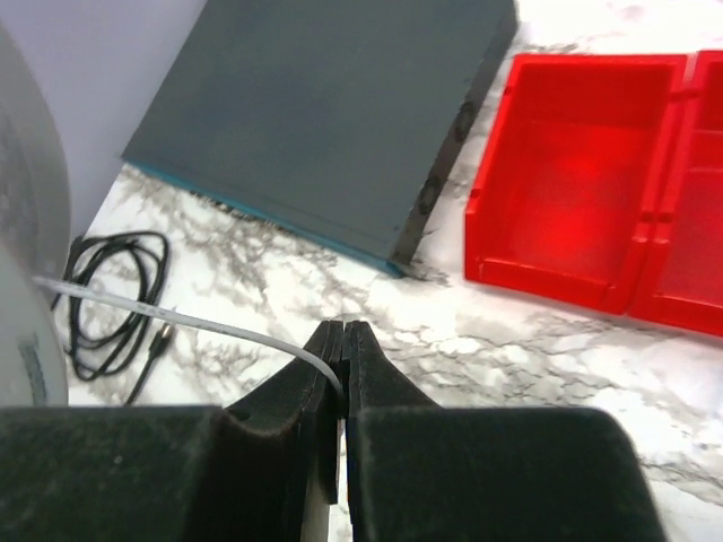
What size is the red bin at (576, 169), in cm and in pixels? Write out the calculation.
Actual size ~ 18.3 cm
Edges: (541, 295), (599, 55)
Apparent size = sqrt((599 - 541)**2 + (295 - 55)**2) = 247 px
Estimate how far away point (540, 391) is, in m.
0.35
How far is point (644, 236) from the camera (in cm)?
27.8
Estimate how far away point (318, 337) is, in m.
0.12
